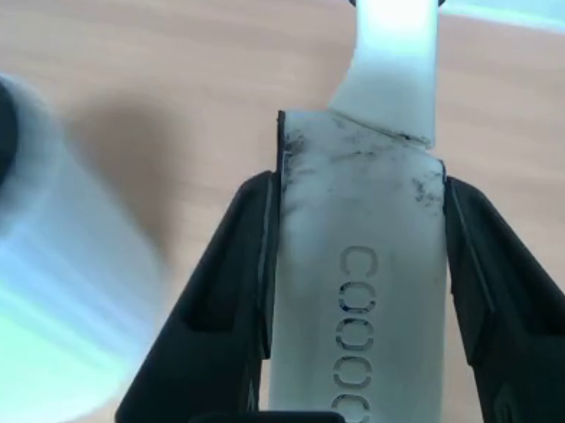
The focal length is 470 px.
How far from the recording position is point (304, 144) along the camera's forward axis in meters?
0.126

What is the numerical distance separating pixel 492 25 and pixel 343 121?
53.3 centimetres

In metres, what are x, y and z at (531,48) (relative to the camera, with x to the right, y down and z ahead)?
(0.299, -0.197, 0.535)

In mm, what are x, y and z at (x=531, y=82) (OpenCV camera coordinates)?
(289, -150, 519)

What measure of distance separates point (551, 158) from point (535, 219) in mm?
80

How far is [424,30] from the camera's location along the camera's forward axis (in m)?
0.130

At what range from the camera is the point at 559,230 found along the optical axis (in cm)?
43.6

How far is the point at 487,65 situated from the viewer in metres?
0.536

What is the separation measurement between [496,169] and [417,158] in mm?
404

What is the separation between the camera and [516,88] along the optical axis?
520mm

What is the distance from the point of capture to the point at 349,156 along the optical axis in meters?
0.124

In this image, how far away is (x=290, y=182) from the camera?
123 millimetres

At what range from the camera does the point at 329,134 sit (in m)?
0.126

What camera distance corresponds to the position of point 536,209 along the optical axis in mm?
453

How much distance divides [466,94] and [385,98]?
453mm

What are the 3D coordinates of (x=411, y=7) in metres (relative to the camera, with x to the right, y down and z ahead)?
(0.037, -0.058, 0.130)
